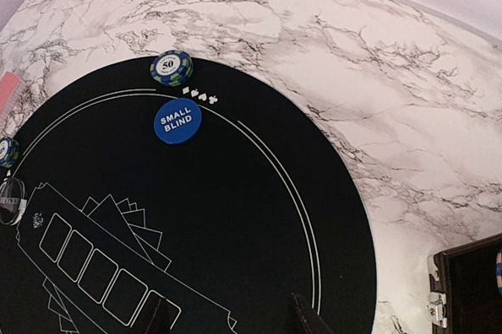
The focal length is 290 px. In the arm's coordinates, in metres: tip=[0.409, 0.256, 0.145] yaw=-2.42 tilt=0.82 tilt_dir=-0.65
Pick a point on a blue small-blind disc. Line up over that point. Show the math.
Blue small-blind disc: at (177, 120)
Going straight down, the gripper lands at: (261, 286)
Error right in the picture ~ -0.073 m
Error up in the picture ~ 0.151 m
Picture right, in the arm's axes = (cos(yaw), sin(yaw)) = (cos(-2.42), sin(-2.42)) = (-0.751, -0.661)
Picture up, in the arm's axes = (-sin(yaw), cos(yaw)) = (0.661, -0.751)
Move = error right * picture right + error up * picture up = -0.073 * (-0.751, -0.661) + 0.151 * (0.661, -0.751) = (0.155, -0.065) m
New position = tip + move = (0.409, 0.256) + (0.155, -0.065) = (0.564, 0.191) m
Distance to move = sqrt(0.155**2 + (-0.065)**2) = 0.168 m
Lined up already (within 0.02 m)? 0.168 >= 0.02, so no
